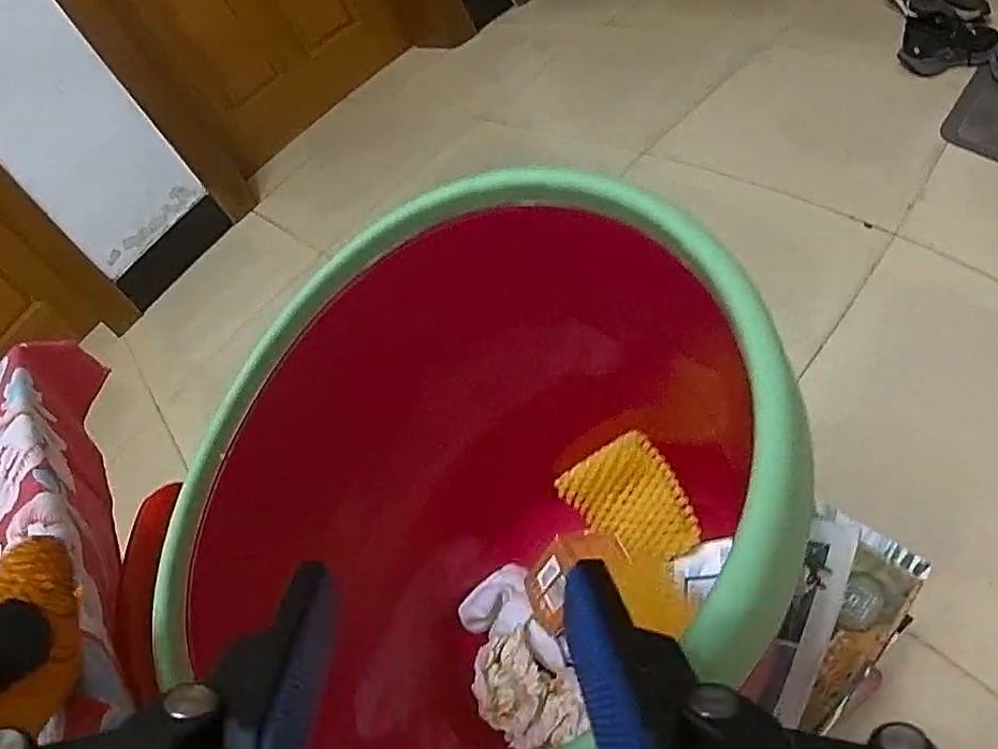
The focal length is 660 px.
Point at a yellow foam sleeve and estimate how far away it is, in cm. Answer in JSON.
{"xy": [626, 490], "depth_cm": 38.4}
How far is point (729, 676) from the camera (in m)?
0.129
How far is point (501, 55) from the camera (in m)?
1.663
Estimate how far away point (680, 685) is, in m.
0.083
